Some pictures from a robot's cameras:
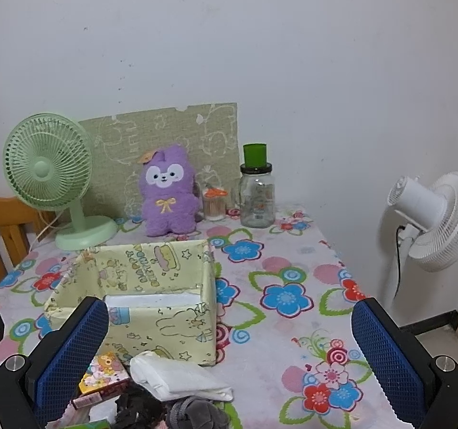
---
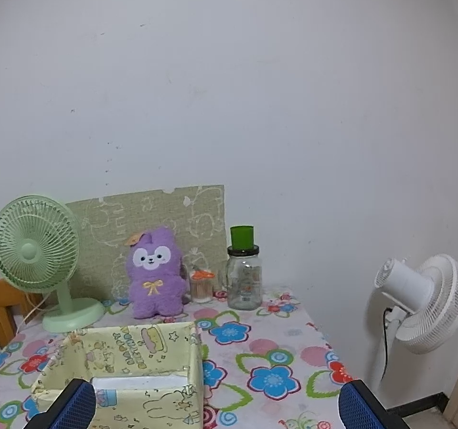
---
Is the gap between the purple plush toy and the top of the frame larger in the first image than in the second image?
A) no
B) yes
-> A
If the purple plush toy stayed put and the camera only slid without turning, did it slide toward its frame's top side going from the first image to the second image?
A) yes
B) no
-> A
